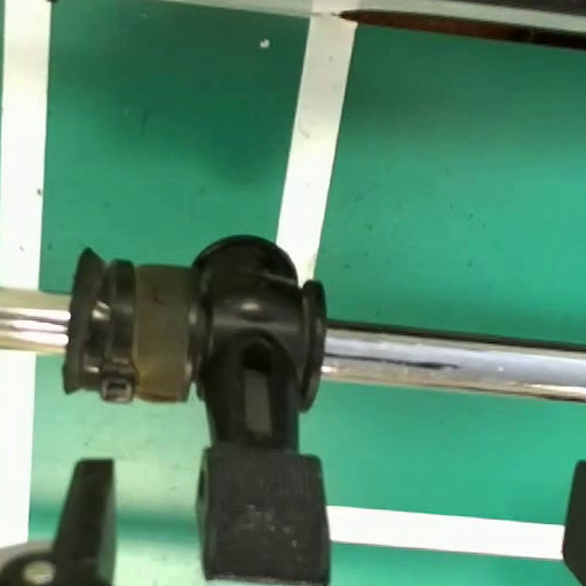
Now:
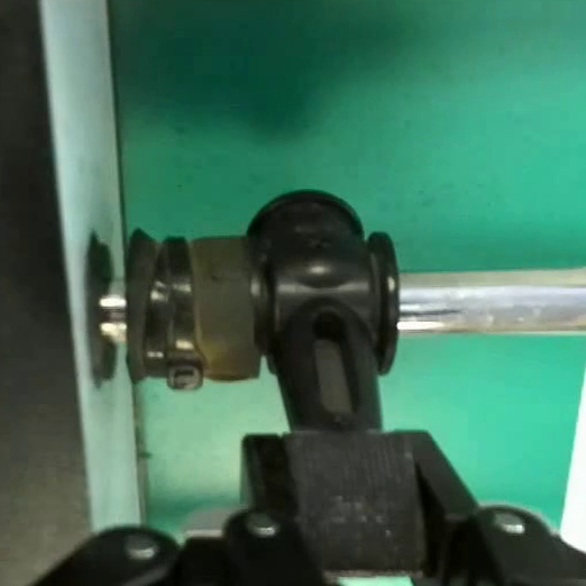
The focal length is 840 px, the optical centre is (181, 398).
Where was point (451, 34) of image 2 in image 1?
out of view
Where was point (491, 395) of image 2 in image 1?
out of view
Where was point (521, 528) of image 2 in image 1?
on the gripper
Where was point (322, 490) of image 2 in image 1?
moved
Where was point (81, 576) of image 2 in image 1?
on the gripper
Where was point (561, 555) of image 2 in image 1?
on the gripper
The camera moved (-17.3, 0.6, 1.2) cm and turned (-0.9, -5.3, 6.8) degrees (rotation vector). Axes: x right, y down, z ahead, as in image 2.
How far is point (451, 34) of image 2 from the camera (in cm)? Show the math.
Same point in image 1: out of view, so can't triangulate
Depth by eye ≈ 24.1 cm
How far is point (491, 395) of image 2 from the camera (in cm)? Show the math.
Same point in image 1: out of view, so can't triangulate
Depth by eye ≈ 28.5 cm
